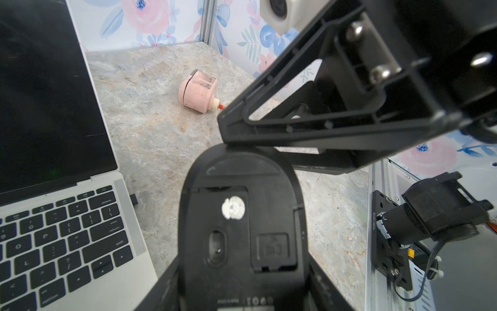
estimated width of the white sticker = 10 mm
the white sticker depth = 75 mm
